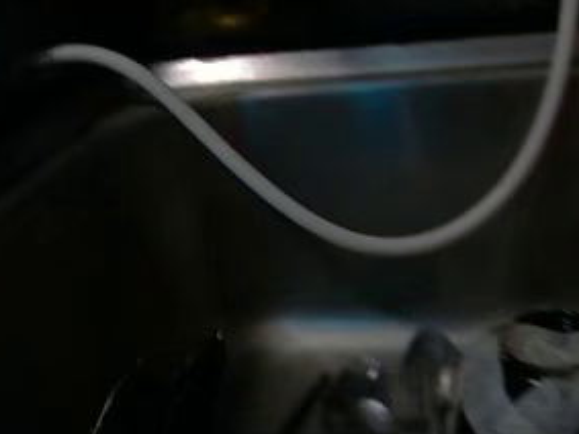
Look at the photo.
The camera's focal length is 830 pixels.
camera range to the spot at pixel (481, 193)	0.525m.
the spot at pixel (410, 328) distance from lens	0.566m.
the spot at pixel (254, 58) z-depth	0.538m.
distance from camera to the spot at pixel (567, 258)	0.530m.
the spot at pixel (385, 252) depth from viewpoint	0.498m.
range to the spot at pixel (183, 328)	0.549m.
